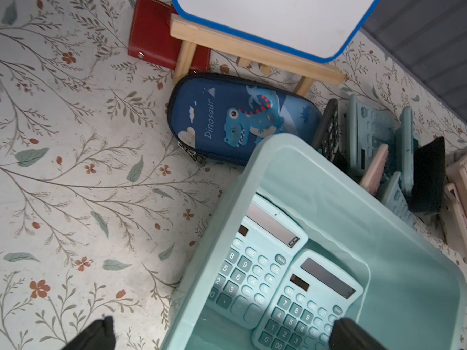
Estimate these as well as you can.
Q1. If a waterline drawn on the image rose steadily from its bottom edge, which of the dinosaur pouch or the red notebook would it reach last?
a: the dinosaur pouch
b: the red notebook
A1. b: the red notebook

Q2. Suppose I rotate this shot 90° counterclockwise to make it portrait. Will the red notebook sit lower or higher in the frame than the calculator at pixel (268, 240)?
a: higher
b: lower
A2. b: lower

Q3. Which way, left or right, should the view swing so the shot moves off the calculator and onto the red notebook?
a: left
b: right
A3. a: left

